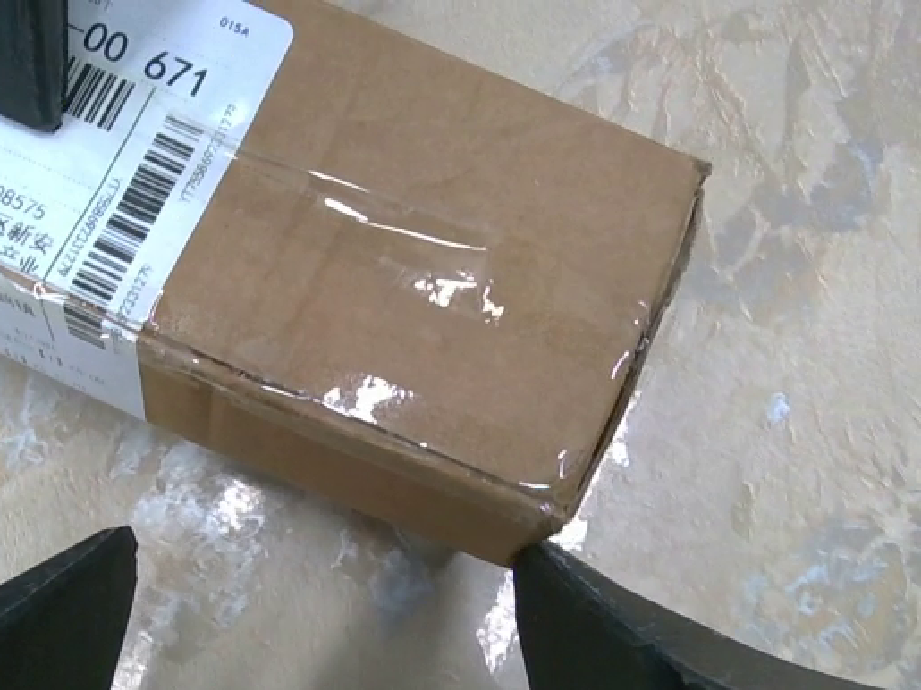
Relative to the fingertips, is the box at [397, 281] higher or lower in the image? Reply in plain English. The box at [397, 281] is higher in the image.
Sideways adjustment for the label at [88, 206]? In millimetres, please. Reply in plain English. The sideways correction needed to align the end effector with the label at [88, 206] is 39 millimetres left.
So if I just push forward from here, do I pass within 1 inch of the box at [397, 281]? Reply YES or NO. NO
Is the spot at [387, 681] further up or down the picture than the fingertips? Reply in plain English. The spot at [387, 681] is further down in the picture.
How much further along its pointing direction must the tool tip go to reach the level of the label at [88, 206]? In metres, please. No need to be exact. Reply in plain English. Looking down the gripper's axis, the fingertips are behind the label at [88, 206] by 0.03 metres.
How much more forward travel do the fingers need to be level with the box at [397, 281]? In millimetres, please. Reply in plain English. The forward offset of the box at [397, 281] from the gripper's fingertips along the approach axis is 19 millimetres.
